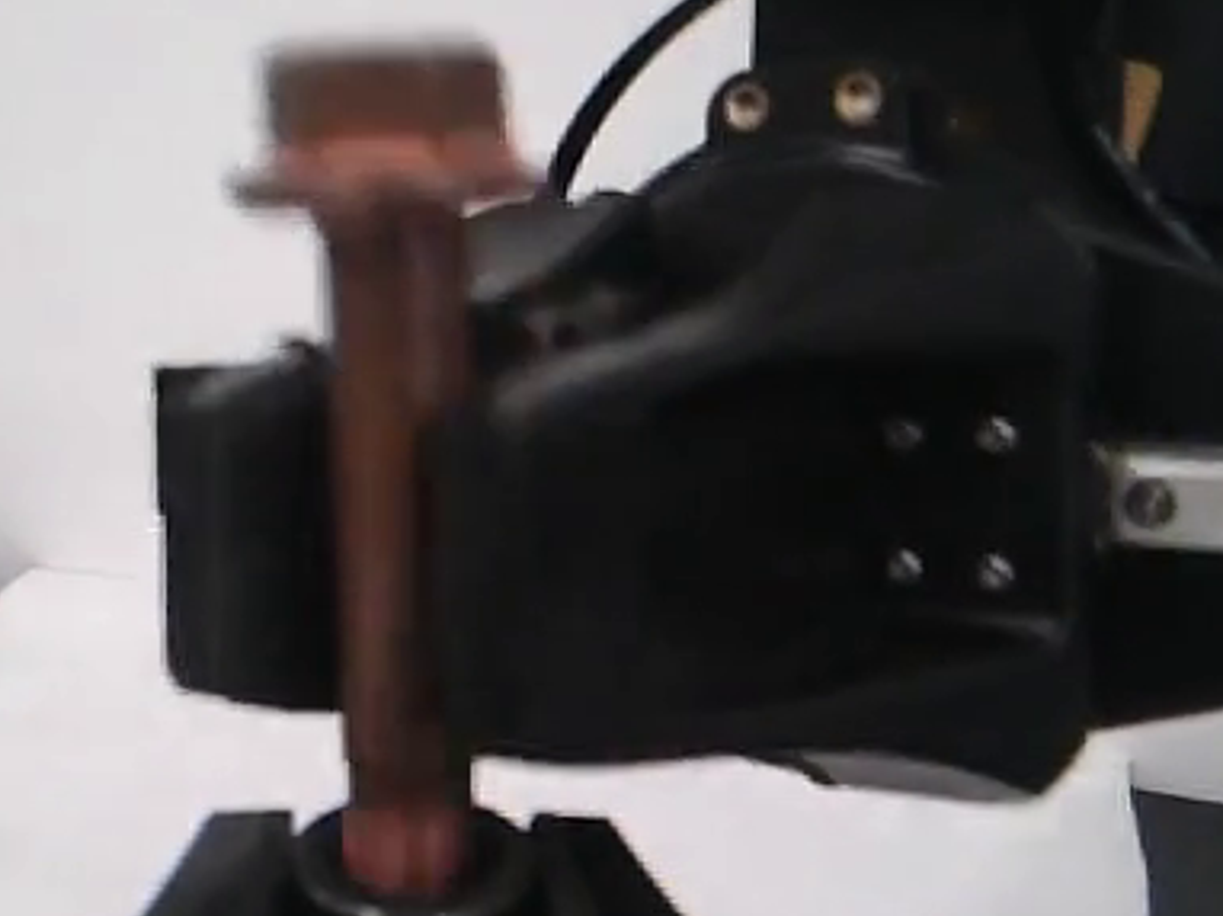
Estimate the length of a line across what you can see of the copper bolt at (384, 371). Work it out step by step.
Real size ≈ 5.3 cm
Edges: (384, 49), (384, 891)
Apparent size = 891 − 49 = 842 px
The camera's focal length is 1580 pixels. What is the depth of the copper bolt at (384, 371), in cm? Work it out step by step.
Depth = focal length × real size / apparent size = 1580 × 5.3 / 842 = 9.9 cm
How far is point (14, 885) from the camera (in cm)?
61.4
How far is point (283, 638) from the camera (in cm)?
11.5
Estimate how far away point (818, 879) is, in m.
0.627
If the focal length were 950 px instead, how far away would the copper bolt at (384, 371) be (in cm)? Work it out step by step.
Depth = focal length × real size / apparent size = 950 × 5.3 / 842 = 6.0 cm
